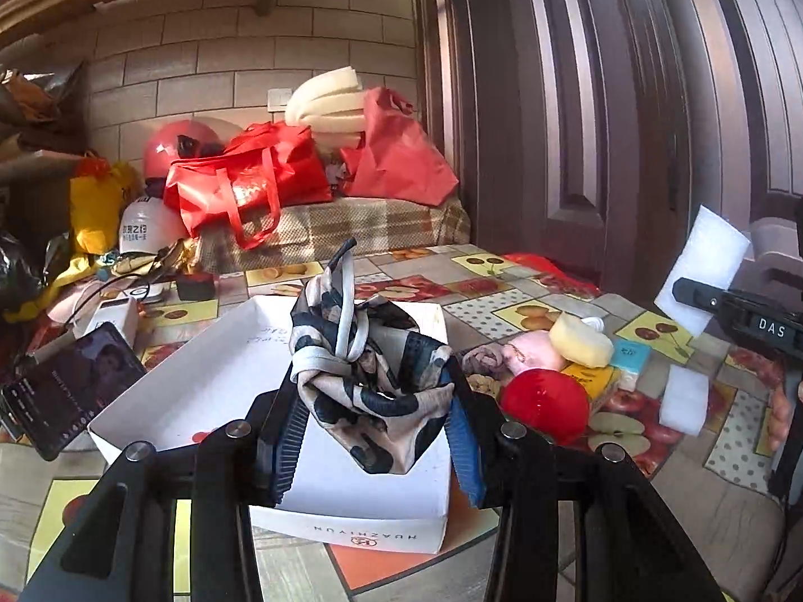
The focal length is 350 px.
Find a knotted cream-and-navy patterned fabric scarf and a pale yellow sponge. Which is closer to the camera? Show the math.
Knotted cream-and-navy patterned fabric scarf: at (366, 375), depth ~ 9.5 cm
Pale yellow sponge: at (582, 344), depth ~ 25.9 cm
Compare the depths: 9.5 < 25.9
Answer: knotted cream-and-navy patterned fabric scarf
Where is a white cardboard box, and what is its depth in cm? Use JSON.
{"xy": [207, 385], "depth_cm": 30.5}
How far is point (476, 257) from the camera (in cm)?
74.7
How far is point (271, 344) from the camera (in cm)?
39.7
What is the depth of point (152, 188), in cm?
77.6
